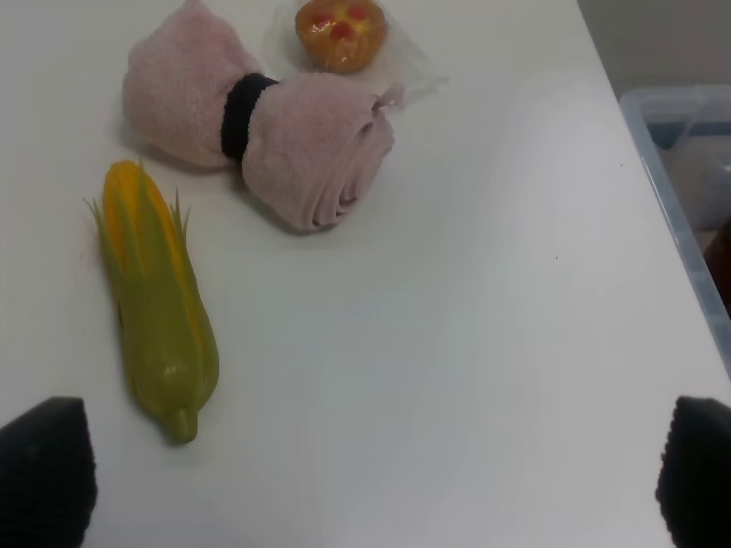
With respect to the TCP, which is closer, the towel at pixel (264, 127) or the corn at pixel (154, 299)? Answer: The corn.
